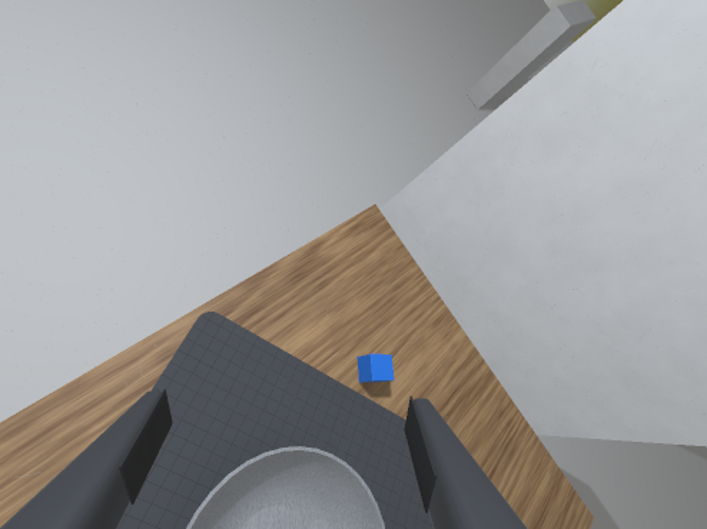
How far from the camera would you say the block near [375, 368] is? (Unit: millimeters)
The depth of the block near [375, 368] is 380 mm.
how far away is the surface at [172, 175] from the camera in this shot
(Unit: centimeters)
From the lens, the surface at [172, 175] is about 120.6 cm away.
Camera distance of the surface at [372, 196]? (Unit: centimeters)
Measured from the camera, the surface at [372, 196] is 166.0 cm away.
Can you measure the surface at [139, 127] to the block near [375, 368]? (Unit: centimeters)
The segment joining the surface at [139, 127] and the block near [375, 368] has a length of 128.1 cm.
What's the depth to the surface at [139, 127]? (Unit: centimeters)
Looking through the camera, the surface at [139, 127] is about 120.5 cm away.
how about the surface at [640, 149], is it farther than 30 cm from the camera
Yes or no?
yes
